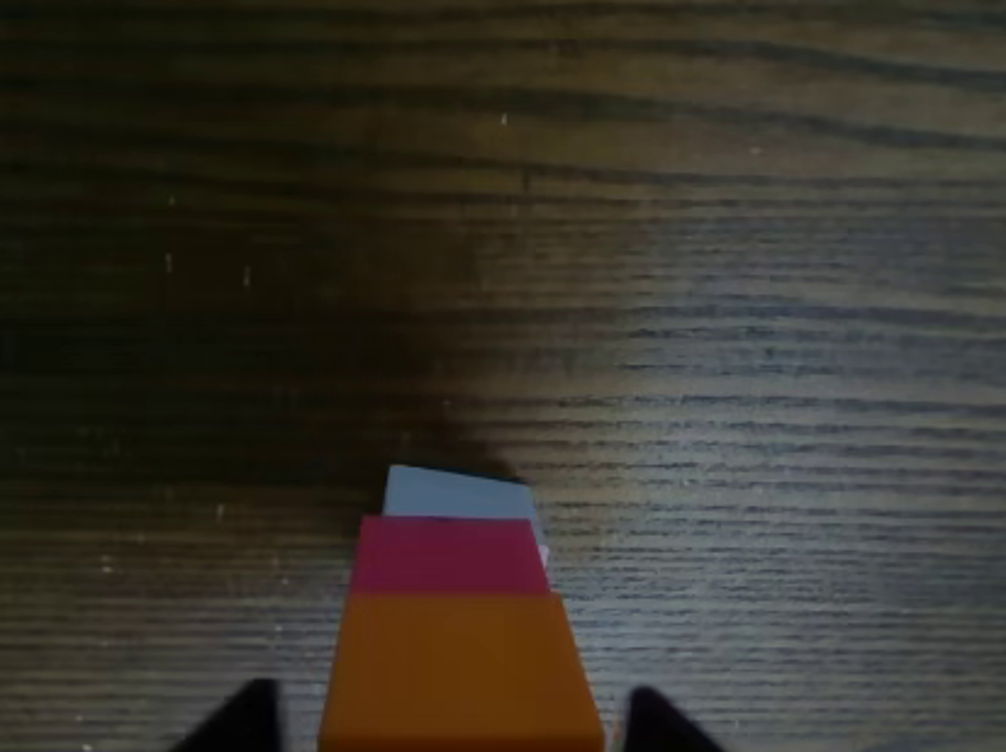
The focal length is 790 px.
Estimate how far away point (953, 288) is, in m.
0.137
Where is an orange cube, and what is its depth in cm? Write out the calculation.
Position in the image: (461, 743)
Endpoints: (320, 734), (602, 734)
Apparent size = 602 - 320 = 282 px
True size ≈ 2.5 cm
Distance from the camera = focal length · true size / apparent size = 790 · 2.5 / 282 = 7.0 cm
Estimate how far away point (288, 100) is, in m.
0.125
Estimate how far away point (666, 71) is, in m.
0.125
